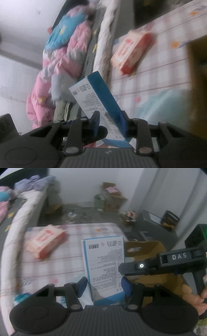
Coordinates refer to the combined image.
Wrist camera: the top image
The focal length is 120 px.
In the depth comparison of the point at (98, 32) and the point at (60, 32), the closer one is the point at (98, 32).
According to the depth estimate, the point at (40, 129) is 0.075 m from the camera.
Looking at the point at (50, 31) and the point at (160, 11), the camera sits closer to the point at (160, 11).
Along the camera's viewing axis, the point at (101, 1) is 1.182 m out.
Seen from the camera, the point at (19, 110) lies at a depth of 2.597 m.
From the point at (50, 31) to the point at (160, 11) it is 2.521 m.
